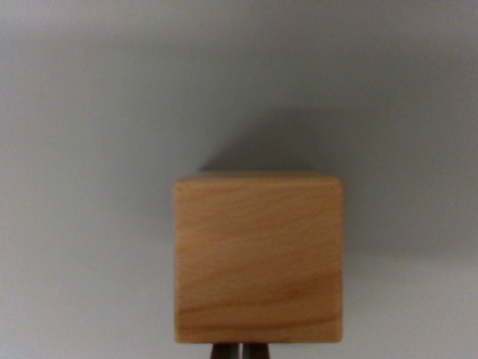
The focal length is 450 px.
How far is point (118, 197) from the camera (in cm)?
16.0
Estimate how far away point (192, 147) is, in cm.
15.8
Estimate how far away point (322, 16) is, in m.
0.152
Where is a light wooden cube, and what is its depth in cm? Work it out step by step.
Location: (258, 235)
Endpoints: (175, 257), (342, 256)
Span in pixels = √((342 − 175)² + (257 − 256)²) = 167 px
Actual span ≈ 4.1 cm
Distance = focal length × actual span ÷ span in pixels = 450 × 4.1 ÷ 167 = 11.0 cm
